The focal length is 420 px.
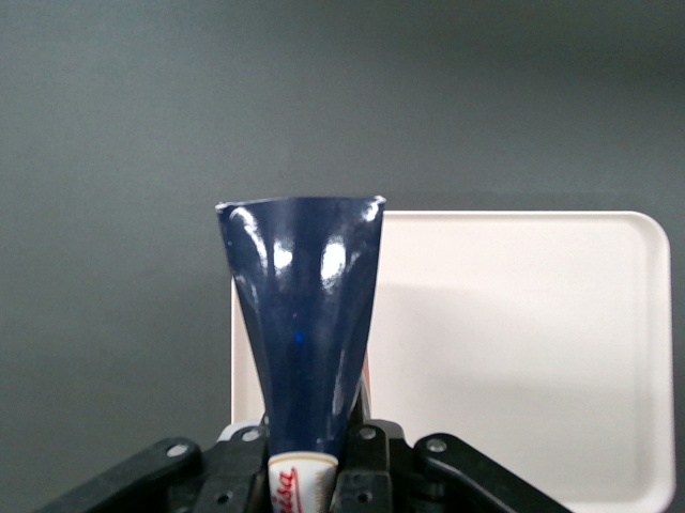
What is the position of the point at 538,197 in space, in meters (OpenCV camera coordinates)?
(0.166, -0.056, 0.355)

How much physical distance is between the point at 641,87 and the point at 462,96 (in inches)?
6.11

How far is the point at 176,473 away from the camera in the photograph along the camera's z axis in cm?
10.3

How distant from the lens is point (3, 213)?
35.6 cm

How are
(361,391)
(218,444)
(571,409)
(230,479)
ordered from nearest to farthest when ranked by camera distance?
(230,479), (218,444), (361,391), (571,409)

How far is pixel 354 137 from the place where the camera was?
35.8cm

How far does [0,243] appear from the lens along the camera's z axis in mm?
355

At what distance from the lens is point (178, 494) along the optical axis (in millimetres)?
104

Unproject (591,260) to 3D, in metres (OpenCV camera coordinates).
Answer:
(0.210, -0.002, 0.352)

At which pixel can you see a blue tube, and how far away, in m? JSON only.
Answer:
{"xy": [305, 322], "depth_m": 0.106}

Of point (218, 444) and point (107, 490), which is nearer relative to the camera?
point (107, 490)

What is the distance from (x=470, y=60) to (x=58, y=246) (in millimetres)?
392

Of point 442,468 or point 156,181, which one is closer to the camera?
point 442,468

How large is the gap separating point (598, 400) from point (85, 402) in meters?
0.434

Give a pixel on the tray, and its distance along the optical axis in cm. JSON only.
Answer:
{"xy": [514, 342], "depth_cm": 34.9}

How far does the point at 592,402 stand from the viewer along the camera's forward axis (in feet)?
1.136

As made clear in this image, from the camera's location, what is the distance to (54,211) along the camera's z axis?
1.169 feet

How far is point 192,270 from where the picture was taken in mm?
354

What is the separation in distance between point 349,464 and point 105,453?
343 mm
